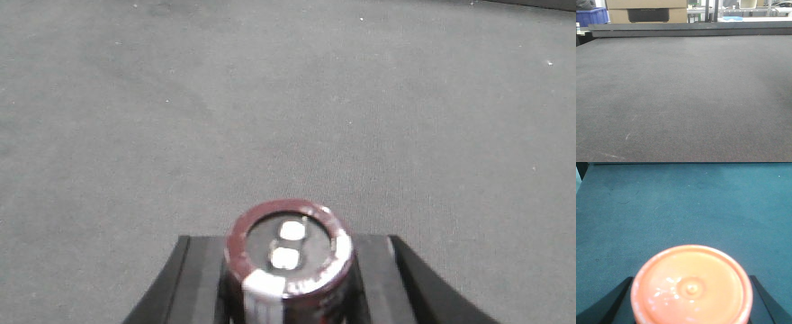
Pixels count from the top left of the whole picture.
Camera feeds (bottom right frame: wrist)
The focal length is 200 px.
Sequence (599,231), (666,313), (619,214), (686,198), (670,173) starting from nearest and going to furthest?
(666,313) < (599,231) < (619,214) < (686,198) < (670,173)

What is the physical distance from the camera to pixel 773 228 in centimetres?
63.4

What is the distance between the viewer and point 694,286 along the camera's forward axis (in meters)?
0.09

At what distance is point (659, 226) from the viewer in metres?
0.61

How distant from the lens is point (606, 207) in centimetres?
65.9

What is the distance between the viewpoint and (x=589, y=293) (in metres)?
0.46

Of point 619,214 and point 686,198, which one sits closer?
point 619,214

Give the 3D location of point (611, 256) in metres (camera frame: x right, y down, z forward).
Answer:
(-0.187, 0.034, 0.526)

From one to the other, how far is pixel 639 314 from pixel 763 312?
4.9 cm

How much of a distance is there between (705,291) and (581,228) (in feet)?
1.95

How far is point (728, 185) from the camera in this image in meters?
0.79

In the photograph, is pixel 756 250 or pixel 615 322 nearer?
pixel 615 322

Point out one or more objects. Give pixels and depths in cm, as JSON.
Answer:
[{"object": "orange cylinder", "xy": [691, 289], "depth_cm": 8.4}]

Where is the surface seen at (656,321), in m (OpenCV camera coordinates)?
(-0.010, 0.028, 0.075)

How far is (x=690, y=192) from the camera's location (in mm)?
738

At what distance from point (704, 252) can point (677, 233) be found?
500mm

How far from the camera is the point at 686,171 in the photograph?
838 mm

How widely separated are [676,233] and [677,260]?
503mm
